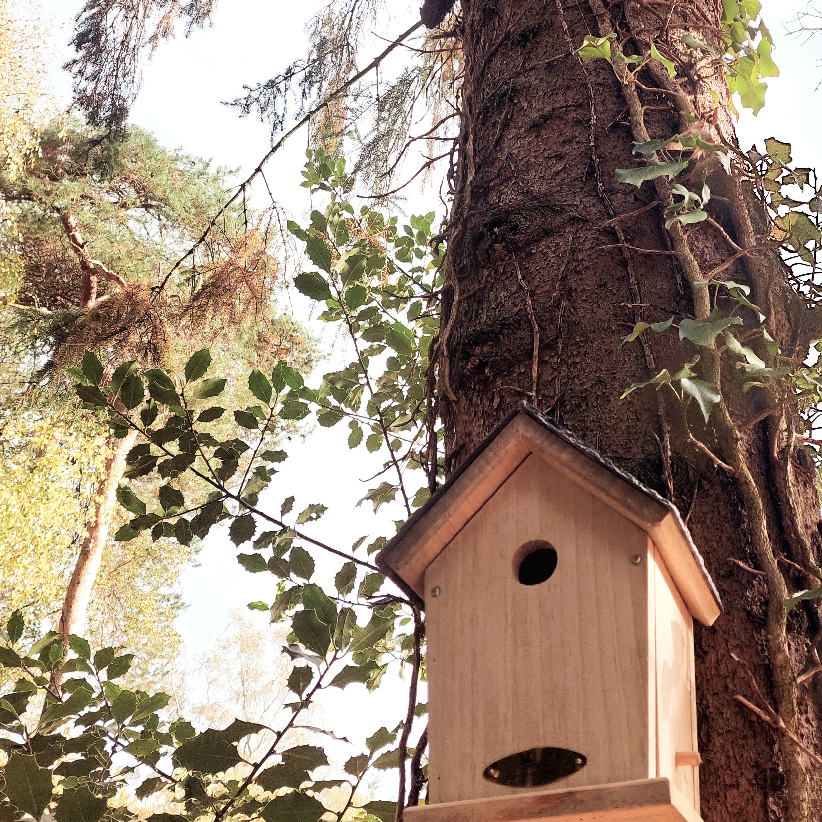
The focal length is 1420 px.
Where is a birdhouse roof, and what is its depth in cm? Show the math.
Position in the image: (578, 471)
Edges: (434, 492), (685, 526)
Size in the image = sqrt((685 - 434)^2 + (526 - 492)^2) = 253 px
Actual size ≈ 14.5 cm
Distance = focal length * actual size / size in the image = 1420 * 14.5 / 253 = 81.4 cm
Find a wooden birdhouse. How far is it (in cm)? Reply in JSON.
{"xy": [555, 663], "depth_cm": 76.0}
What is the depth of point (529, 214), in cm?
102.5
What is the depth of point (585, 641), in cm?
75.7
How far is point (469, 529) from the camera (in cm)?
83.3
